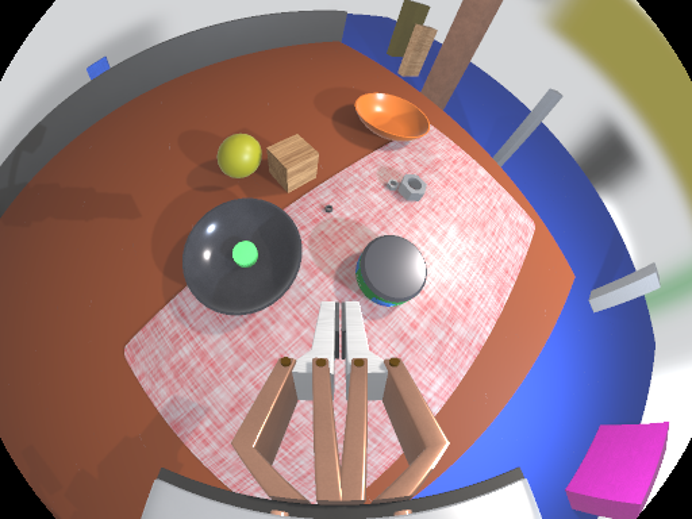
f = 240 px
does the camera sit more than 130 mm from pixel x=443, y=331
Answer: yes
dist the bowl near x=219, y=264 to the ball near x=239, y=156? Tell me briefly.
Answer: Around 143 mm.
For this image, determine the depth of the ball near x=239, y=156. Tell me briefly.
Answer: 279 mm from the camera.
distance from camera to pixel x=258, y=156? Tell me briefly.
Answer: 302 mm from the camera.
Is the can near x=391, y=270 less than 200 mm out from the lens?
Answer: no
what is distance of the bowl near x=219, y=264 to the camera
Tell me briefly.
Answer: Roughly 272 mm from the viewpoint.
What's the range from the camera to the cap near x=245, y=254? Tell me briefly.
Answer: I'd say 272 mm.
